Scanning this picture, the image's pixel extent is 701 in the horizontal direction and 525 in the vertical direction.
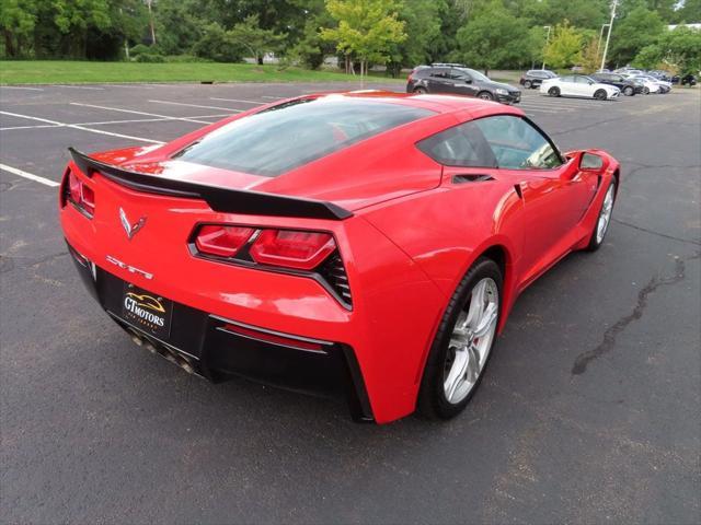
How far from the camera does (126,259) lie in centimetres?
207

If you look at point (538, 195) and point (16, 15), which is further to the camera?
point (16, 15)

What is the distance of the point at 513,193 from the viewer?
2721 millimetres

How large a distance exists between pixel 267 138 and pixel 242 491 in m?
1.66

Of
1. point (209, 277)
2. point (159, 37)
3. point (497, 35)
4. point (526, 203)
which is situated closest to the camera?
point (209, 277)

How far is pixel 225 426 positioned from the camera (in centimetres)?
234

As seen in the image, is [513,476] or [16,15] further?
[16,15]

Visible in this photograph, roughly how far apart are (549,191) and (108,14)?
4883cm

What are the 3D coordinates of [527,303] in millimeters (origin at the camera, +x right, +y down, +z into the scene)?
(1262, 293, 3721)

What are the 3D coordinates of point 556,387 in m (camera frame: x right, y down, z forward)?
(1.09, 0.66, 2.76)

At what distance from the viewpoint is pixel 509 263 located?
2660 millimetres

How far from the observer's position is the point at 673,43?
216ft

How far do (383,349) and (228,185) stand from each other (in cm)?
92

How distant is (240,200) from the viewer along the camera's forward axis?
1774 millimetres

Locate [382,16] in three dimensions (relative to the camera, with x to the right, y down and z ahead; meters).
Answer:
(1.94, -14.77, 31.34)

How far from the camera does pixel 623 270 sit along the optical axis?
4398mm

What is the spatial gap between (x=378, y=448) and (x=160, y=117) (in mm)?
12167

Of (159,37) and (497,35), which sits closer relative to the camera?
(159,37)

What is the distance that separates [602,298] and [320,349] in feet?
9.46

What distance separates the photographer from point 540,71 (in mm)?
44188

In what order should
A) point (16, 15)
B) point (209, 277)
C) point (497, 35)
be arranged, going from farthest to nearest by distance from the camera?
point (497, 35) > point (16, 15) > point (209, 277)

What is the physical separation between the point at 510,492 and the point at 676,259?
363cm

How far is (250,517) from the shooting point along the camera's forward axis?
6.21 feet
